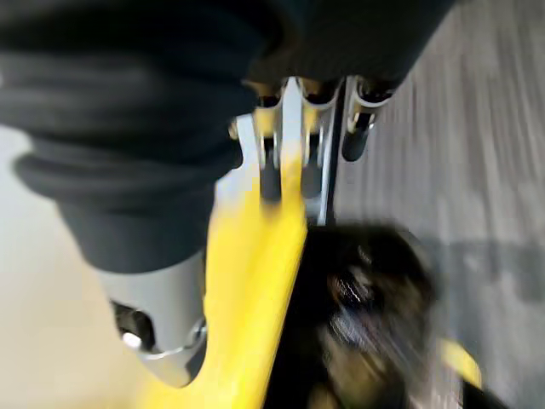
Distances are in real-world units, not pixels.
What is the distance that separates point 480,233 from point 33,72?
2.144 ft

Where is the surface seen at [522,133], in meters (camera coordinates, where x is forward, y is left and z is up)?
(0.520, -0.510, 0.163)

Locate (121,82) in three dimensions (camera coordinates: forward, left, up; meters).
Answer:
(0.040, 0.021, 0.020)

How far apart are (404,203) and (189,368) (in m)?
0.632

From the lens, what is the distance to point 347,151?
0.164 meters

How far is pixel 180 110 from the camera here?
0.152ft

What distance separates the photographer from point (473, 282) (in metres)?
0.492

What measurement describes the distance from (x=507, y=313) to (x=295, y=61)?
0.597m

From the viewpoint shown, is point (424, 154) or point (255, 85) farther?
point (424, 154)

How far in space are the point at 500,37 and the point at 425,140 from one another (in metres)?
0.281

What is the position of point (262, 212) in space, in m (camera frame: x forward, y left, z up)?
(0.203, -0.002, 0.003)

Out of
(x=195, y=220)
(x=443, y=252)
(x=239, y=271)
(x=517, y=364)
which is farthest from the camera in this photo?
(x=443, y=252)

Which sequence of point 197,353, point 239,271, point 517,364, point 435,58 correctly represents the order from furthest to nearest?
point 435,58 → point 517,364 → point 239,271 → point 197,353

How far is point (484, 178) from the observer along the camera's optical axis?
1.755 feet

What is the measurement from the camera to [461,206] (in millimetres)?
542

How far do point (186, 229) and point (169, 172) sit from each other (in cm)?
1.3

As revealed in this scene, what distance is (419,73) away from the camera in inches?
26.85

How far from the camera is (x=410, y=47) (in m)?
0.068

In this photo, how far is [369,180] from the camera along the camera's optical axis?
0.669 metres

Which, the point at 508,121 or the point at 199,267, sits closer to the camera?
the point at 199,267

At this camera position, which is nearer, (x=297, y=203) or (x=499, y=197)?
(x=297, y=203)

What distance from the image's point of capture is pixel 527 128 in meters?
0.517

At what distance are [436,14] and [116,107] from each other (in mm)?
71
